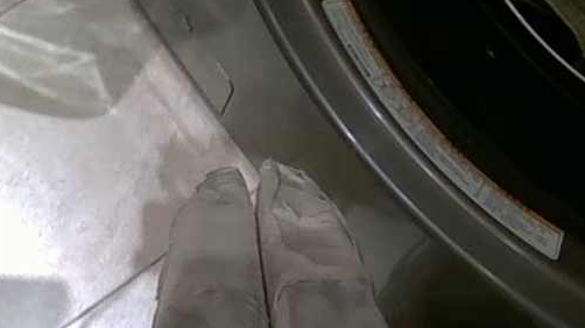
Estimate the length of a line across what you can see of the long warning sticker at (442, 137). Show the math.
Physical span ≈ 23.8 cm
Edge pixels: (323, 9), (554, 258)
Apparent span = √((554 − 323)² + (258 − 9)²) = 340 px
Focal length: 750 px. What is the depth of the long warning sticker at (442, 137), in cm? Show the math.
Depth = focal length × physical span ÷ apparent span = 750 × 23.8 ÷ 340 = 52.5 cm
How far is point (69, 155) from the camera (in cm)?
84.9
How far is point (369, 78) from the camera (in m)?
0.553
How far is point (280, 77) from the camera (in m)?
0.612
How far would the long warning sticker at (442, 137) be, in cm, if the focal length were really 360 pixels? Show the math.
Depth = focal length × physical span ÷ apparent span = 360 × 23.8 ÷ 340 = 25.2 cm
